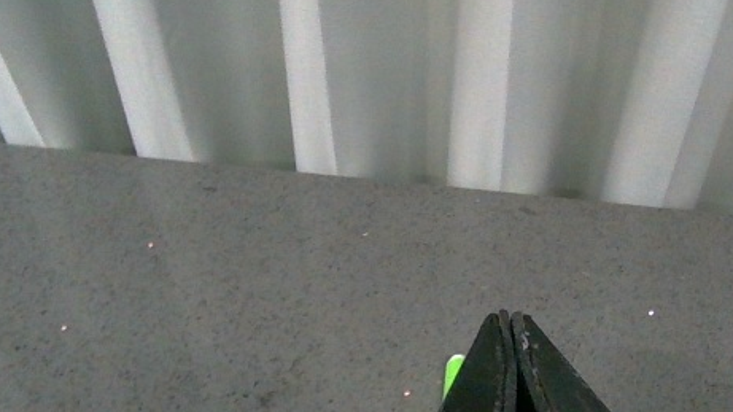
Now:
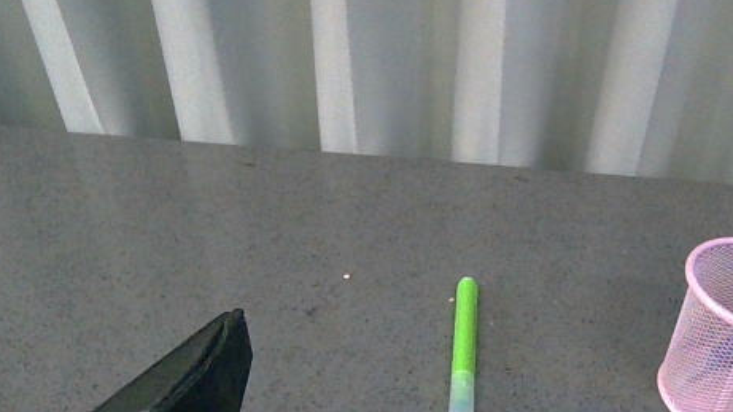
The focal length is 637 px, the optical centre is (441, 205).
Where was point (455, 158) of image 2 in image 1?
[451, 182]
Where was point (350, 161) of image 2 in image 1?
[328, 185]
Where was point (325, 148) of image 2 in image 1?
[300, 168]
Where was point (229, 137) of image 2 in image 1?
[189, 153]
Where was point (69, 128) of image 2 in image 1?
[6, 138]
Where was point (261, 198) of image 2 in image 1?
[219, 234]
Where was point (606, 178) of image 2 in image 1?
[627, 211]
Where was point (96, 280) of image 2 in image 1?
[5, 351]
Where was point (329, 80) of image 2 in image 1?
[303, 92]
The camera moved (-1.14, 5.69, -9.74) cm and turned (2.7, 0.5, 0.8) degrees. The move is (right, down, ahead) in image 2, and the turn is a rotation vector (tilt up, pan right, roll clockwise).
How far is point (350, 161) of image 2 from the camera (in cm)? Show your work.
Same point in image 1: (328, 185)
Lens distortion: small
Corrected for the turn = (328, 185) rotated by (-2.7, -0.5, -0.8) degrees = (322, 217)
Parallax in y = 217 - 161 = 56 px
Pixels from centre = 217 - 205 = 12 px
Depth = (focal length * move down - pixels from centre * move ahead) / parallax = (637 * 5.69 - 12 * (-9.74)) / 56 = (3624.53 - (-116.88)) / 56 = 3741.41 / 56 = 66.8 cm
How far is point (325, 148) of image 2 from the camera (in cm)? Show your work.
Same point in image 1: (300, 168)
Lens distortion: small
Corrected for the turn = (300, 168) rotated by (-2.7, -0.5, -0.8) degrees = (294, 200)
Parallax in y = 200 - 148 = 52 px
Pixels from centre = 200 - 205 = -5 px
Depth = (focal length * move down - pixels from centre * move ahead) / parallax = (637 * 5.69 - (-5) * (-9.74)) / 52 = (3624.53 - 48.7) / 52 = 3575.83 / 52 = 68.8 cm
